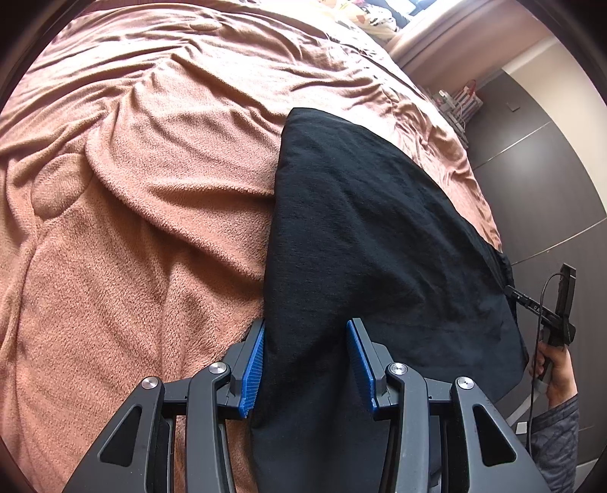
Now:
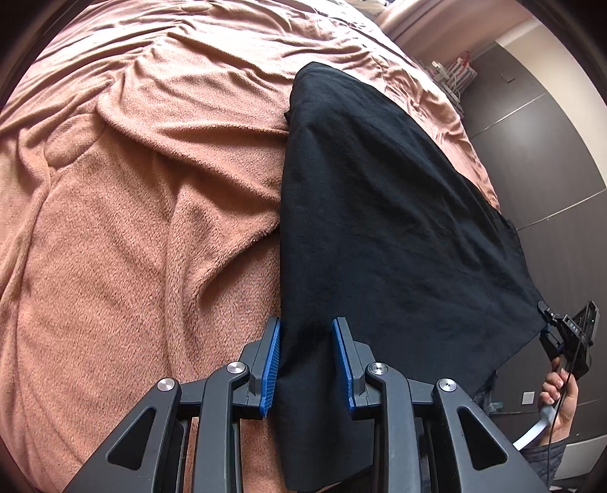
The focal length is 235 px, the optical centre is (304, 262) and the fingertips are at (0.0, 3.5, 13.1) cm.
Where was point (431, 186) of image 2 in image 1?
[425, 241]
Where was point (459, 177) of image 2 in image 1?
[460, 222]
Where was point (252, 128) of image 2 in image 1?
[252, 191]
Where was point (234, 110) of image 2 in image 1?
[234, 162]
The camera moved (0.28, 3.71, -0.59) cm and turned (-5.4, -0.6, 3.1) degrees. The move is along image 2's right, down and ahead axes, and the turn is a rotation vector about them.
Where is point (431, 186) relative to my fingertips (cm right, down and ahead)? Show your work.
Same point in image 1: (425, 241)
Lens distortion: too large to triangulate
Depth by eye ≈ 17.4 cm
Right of the camera ≈ 11.0 cm
Down from the camera ≈ -6.6 cm
Offset = (right, down, depth) − fingertips = (11.0, -6.6, 17.4) − (0.0, 3.5, 13.1) = (11.0, -10.1, 4.3) cm
Would the fingertips close on that exact spot? no
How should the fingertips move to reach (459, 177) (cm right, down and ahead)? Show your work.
Same point in image 1: (460, 222)
Lens distortion: too large to triangulate
Depth by eye ≈ 20.3 cm
Right of the camera ≈ 16.9 cm
Down from the camera ≈ -9.3 cm
Offset = (right, down, depth) − fingertips = (16.9, -9.3, 20.3) − (0.0, 3.5, 13.1) = (16.9, -12.8, 7.2) cm
Would the fingertips close on that exact spot? no
